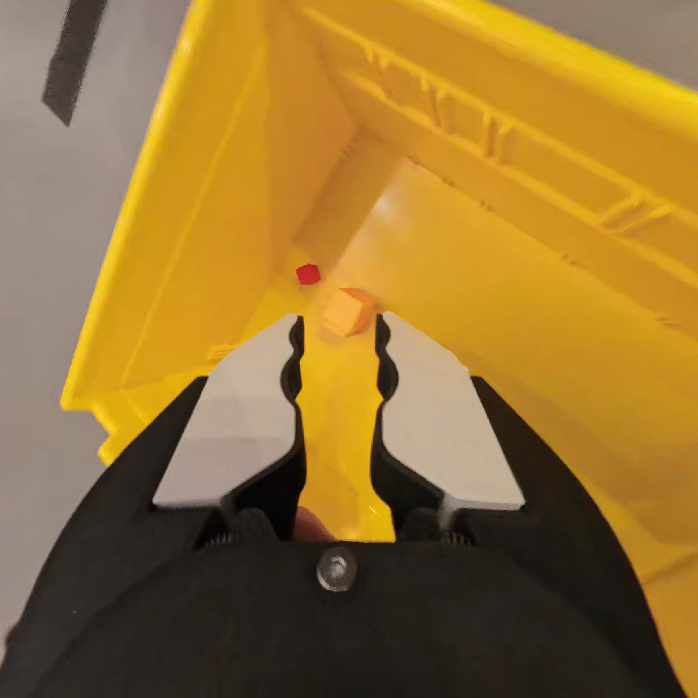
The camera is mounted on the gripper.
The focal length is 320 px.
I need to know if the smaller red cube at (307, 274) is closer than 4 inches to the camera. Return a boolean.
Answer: false
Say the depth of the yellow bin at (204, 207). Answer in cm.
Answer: 14.4 centimeters
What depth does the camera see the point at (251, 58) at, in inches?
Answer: 4.6 inches
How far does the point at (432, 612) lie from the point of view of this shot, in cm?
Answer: 4.6 centimeters
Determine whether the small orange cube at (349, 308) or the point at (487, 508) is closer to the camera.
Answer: the point at (487, 508)
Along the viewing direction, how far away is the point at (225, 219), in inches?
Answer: 6.2 inches
